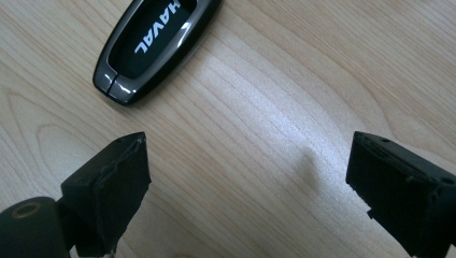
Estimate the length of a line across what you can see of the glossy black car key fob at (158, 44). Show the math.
True span ~ 3.8 cm
Edges: (120, 19), (181, 59)
Span in pixels = sqrt((181 - 120)**2 + (59 - 19)**2) = 73 px
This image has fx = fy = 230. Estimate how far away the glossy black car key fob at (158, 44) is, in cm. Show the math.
Distance from the camera = focal length * true span / span in pixels = 230 * 3.8 / 73 = 12.0 cm
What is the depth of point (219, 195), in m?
0.120
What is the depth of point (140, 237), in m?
0.118
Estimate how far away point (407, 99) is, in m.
0.127
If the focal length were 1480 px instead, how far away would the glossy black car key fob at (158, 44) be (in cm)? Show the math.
Distance from the camera = focal length * true span / span in pixels = 1480 * 3.8 / 73 = 77.0 cm
